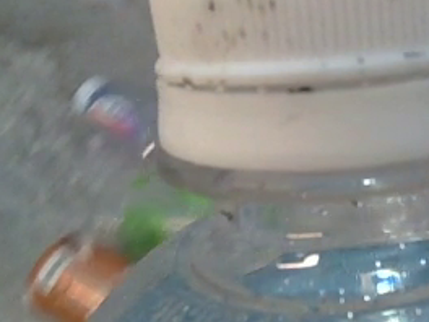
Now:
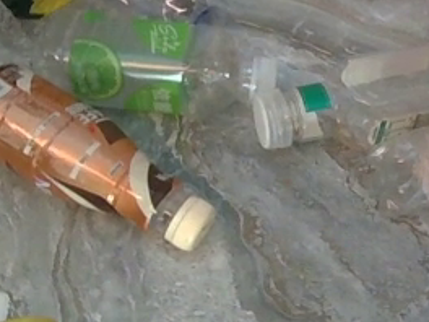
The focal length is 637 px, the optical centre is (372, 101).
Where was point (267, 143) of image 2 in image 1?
hidden
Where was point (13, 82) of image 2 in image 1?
[76, 251]
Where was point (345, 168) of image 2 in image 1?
hidden
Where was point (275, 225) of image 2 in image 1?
out of view
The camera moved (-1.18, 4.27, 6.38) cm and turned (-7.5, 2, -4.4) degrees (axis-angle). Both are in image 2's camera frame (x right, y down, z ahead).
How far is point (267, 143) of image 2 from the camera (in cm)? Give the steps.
Same point in image 1: hidden, so can't triangulate
Depth ≈ 43.1 cm
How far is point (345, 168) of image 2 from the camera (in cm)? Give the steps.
Same point in image 1: hidden, so can't triangulate
Depth ≈ 46.5 cm
